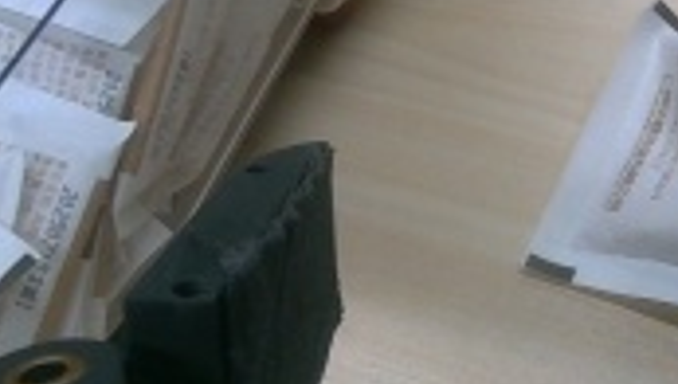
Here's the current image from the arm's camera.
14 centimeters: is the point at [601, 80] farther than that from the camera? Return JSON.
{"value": true}
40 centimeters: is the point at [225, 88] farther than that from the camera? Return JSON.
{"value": false}
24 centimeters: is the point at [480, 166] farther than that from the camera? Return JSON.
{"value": false}
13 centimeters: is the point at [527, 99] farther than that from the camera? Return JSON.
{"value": true}
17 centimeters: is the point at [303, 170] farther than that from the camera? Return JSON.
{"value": false}
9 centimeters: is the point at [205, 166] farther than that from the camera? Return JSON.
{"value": true}
